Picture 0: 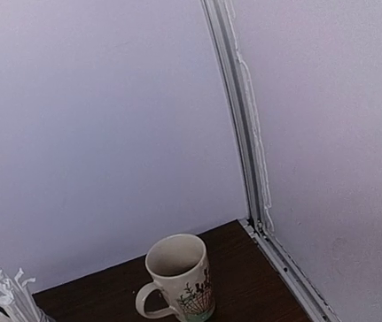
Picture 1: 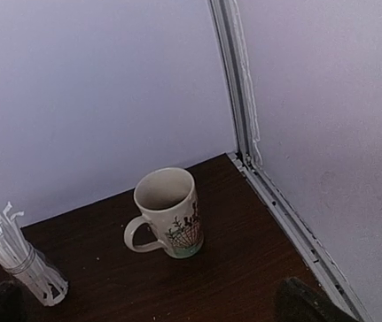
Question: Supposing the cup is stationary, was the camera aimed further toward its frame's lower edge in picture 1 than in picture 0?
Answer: Yes

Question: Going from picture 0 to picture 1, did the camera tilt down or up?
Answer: Down

